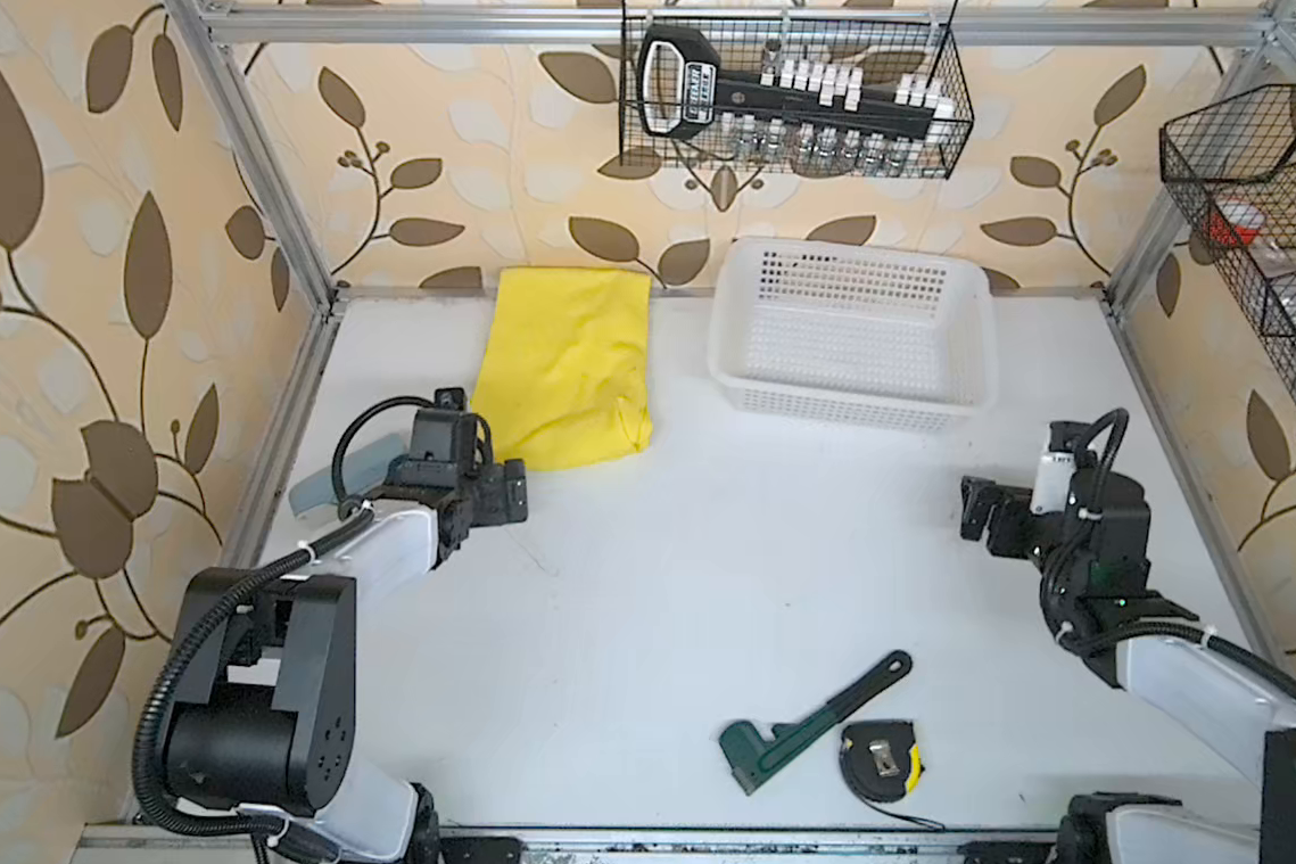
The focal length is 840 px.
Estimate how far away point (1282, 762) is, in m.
0.45
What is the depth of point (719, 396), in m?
1.11
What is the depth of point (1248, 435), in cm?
101.6
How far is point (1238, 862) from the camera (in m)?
0.51
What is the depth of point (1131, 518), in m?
0.68
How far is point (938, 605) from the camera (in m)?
0.94
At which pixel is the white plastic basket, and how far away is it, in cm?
(828, 330), 118.7 cm
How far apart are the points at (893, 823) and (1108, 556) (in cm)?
33.0
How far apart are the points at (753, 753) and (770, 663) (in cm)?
11.8
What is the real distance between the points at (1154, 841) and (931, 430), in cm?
51.7
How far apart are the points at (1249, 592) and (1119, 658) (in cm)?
50.0
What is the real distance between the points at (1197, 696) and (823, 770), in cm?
37.7
